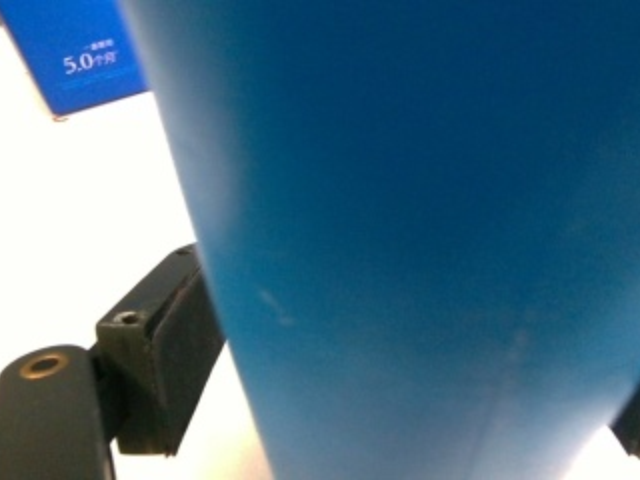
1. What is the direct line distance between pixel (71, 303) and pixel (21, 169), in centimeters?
11.9 centimeters
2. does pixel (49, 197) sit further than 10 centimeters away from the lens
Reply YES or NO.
YES
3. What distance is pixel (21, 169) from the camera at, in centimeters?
25.5 centimeters
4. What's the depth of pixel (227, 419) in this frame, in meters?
0.145 meters
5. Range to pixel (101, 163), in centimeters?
25.6 centimeters
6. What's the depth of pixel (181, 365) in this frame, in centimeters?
7.7 centimeters
